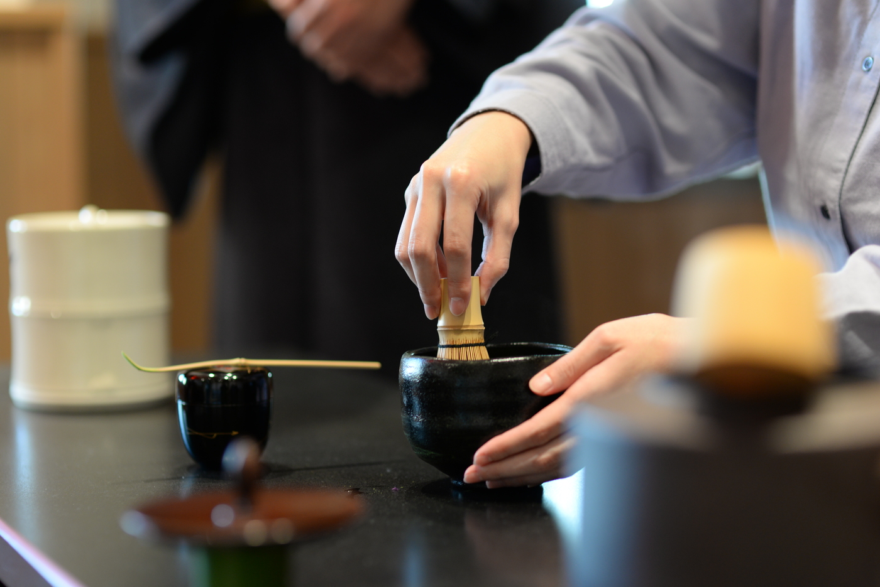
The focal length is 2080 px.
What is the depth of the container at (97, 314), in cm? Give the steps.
Endpoints: (90, 206), (90, 410)
Real span ≈ 18.2 cm
Span in pixels = 410 - 206 = 204 px
Depth = focal length · real span / span in pixels = 2080 · 18.2 / 204 = 185.6 cm
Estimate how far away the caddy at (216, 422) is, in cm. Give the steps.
Endpoints: (218, 366), (218, 470)
Real span ≈ 7.3 cm
Span in pixels = 470 - 366 = 104 px
Depth = focal length · real span / span in pixels = 2080 · 7.3 / 104 = 146.0 cm
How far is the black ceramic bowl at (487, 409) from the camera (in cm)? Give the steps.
Endpoints: (401, 396), (557, 396)
Real span ≈ 10.4 cm
Span in pixels = 557 - 401 = 156 px
Depth = focal length · real span / span in pixels = 2080 · 10.4 / 156 = 138.7 cm
